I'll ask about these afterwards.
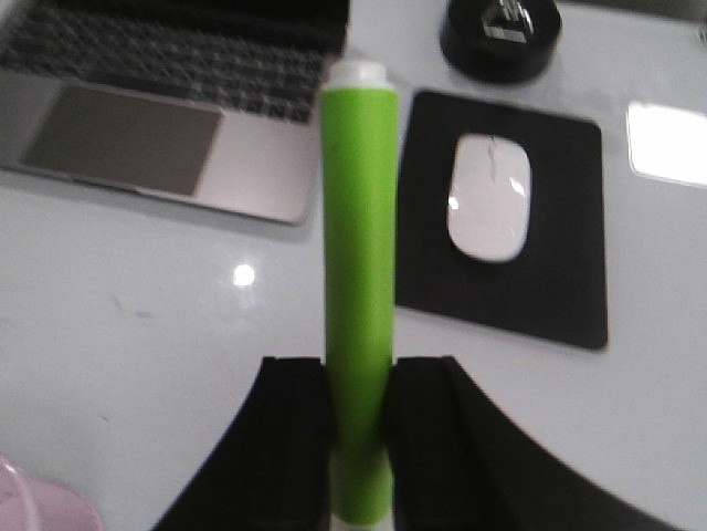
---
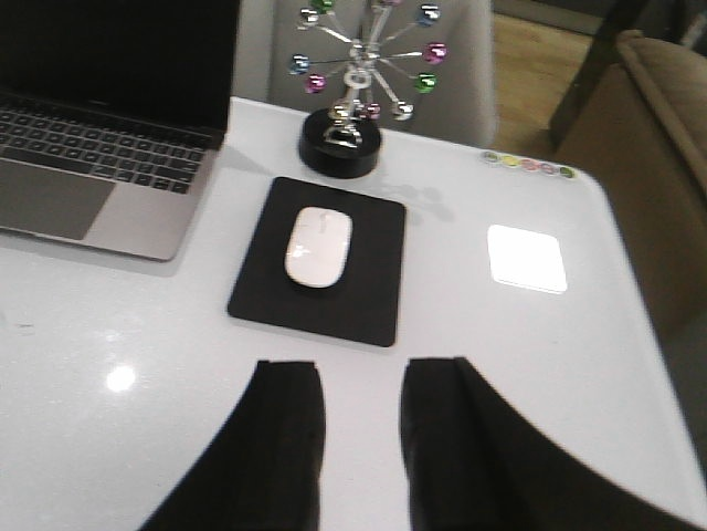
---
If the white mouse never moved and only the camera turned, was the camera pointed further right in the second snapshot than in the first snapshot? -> yes
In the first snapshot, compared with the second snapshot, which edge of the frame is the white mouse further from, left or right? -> left
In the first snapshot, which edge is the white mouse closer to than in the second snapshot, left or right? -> right
